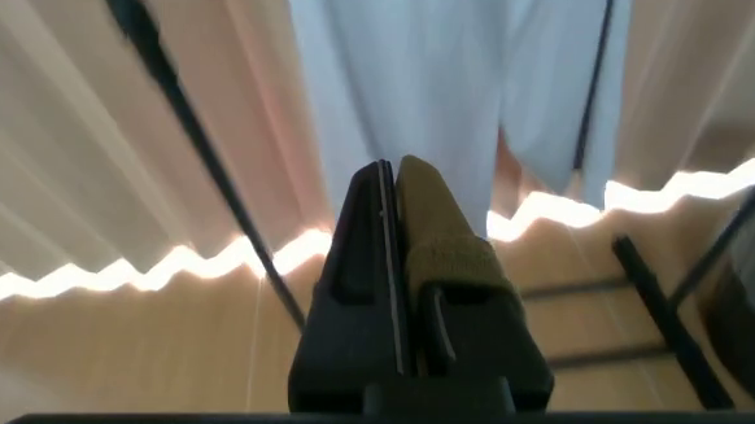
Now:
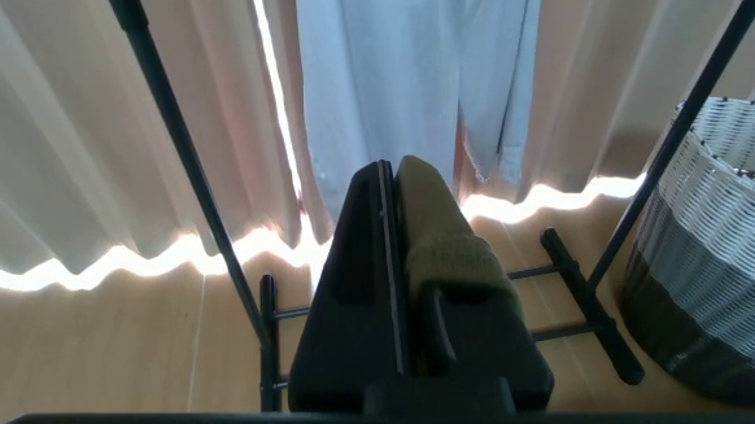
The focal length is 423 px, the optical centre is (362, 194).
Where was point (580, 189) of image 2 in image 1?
[661, 189]
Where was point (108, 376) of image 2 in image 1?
[173, 374]
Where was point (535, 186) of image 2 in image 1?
[607, 184]
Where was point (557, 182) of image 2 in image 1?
[633, 180]
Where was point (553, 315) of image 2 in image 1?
[625, 334]
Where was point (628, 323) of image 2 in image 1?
[717, 347]
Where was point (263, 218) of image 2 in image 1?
[315, 221]
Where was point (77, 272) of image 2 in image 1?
[144, 272]
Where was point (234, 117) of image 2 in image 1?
[280, 126]
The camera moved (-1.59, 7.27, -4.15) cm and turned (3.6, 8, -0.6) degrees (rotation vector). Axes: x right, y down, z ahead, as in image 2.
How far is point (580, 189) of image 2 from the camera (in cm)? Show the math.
Match in image 1: (661, 189)
Lens distortion: small
With the camera's turn undone = (661, 189) rotated by (-3.6, -8, 0.6) degrees = (580, 218)
Shift in y = 218 − 189 = 29 px
Pixels from centre = 218 − 194 = 24 px
Depth = (focal length × move down − pixels from centre × move ahead) ÷ shift = (423 × 7.27 − 24 × (-4.15)) ÷ 29 = (3075.21 − (-99.6)) ÷ 29 = 3174.81 ÷ 29 = 109.5 cm
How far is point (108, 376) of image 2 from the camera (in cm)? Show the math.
Match in image 1: (173, 374)
Lens distortion: small
With the camera's turn undone = (173, 374) rotated by (-3.6, -8, 0.6) degrees = (87, 420)
Shift in y = 420 − 376 = 44 px
Pixels from centre = 420 − 194 = 226 px
Depth = (focal length × move down − pixels from centre × move ahead) ÷ shift = (423 × 7.27 − 226 × (-4.15)) ÷ 44 = (3075.21 − (-937.9)) ÷ 44 = 4013.11 ÷ 44 = 91.2 cm
